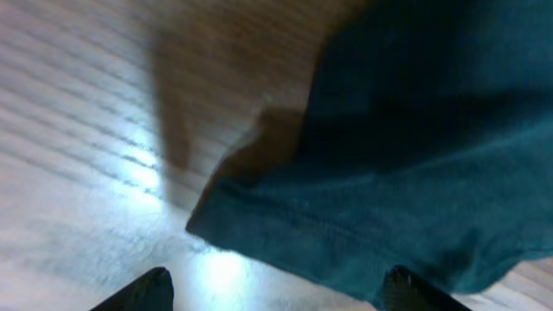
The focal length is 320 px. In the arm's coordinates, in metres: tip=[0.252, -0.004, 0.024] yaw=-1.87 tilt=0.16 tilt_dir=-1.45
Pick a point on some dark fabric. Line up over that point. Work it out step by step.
Dark fabric: at (432, 184)
Spot straight below the gripper: (263, 218)
Offset right in the image ≈ 0.069 m
Offset up in the image ≈ 0.014 m
Image right, in the arm's axes = (cos(yaw), sin(yaw)) = (cos(-1.87), sin(-1.87)) = (-0.295, -0.956)
Image up, in the arm's axes = (-sin(yaw), cos(yaw)) = (0.956, -0.295)
Move = offset right · image right + offset up · image up = 0.069 · (-0.295, -0.956) + 0.014 · (0.956, -0.295) = (-0.007, -0.070) m
Target = tip + move = (0.252, -0.004) + (-0.007, -0.070) = (0.245, -0.074) m
Length of the move = √((-0.007)² + (-0.070)²) = 0.070 m
Lined up before the move (within 0.02 m)? 0.070 ≥ 0.02, so no
